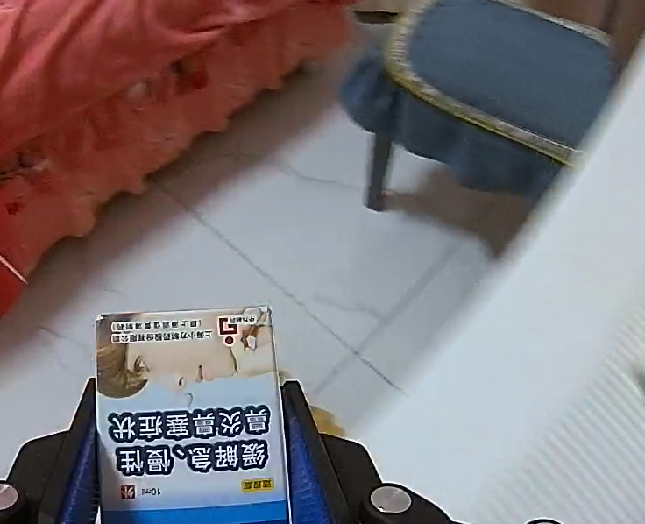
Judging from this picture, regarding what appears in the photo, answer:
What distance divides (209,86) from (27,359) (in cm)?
70.6

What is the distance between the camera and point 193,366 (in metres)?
0.106

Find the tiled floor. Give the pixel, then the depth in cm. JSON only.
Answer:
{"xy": [258, 212], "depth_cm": 121.0}

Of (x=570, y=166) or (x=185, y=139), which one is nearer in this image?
(x=570, y=166)

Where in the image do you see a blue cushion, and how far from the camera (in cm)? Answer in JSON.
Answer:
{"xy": [495, 54], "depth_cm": 88.7}

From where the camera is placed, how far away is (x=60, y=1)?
2.580 feet

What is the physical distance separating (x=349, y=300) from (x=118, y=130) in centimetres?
57.7

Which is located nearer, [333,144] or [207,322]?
[207,322]

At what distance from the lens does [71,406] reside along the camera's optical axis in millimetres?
937

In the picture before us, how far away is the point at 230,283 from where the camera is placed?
1.106m

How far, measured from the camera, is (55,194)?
3.194 ft

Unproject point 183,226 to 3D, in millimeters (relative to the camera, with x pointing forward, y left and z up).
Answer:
(1182, 310, 80)

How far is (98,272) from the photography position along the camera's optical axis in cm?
110.7

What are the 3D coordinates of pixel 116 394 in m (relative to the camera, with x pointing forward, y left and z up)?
(0.098, 0.040, -0.026)

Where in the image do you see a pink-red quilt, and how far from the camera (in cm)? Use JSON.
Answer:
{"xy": [57, 19], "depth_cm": 78.1}

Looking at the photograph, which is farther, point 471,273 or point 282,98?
point 282,98

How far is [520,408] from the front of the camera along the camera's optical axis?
0.245 meters

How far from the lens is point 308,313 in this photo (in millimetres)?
1075

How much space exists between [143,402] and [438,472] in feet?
0.559

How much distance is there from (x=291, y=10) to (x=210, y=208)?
0.506 metres
